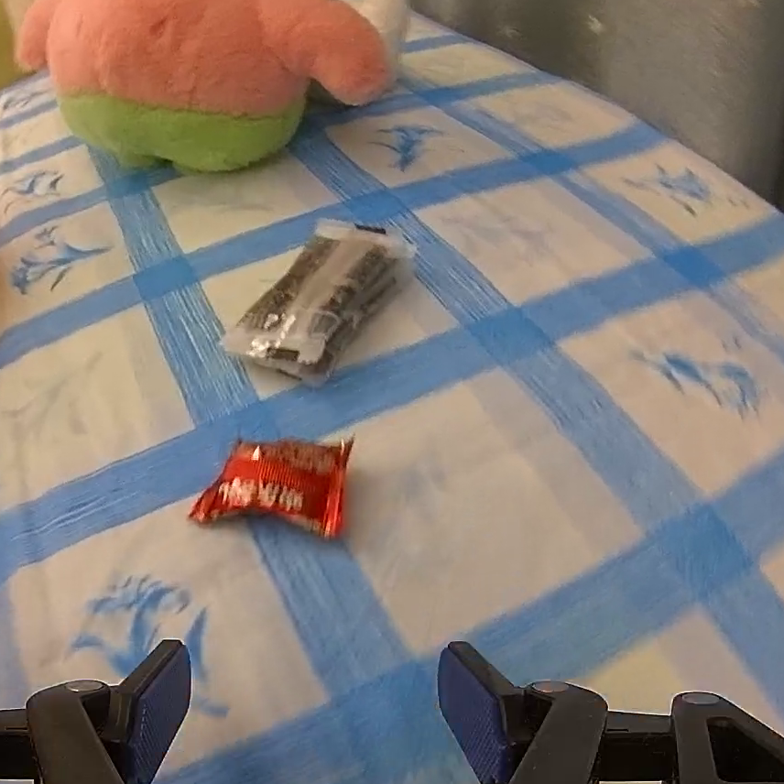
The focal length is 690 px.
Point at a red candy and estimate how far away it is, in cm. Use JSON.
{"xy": [293, 480], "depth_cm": 21.6}
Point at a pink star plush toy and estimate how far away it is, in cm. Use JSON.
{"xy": [180, 49], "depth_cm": 28.8}
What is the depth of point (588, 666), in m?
0.179
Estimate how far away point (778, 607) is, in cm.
17.6
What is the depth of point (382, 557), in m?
0.210
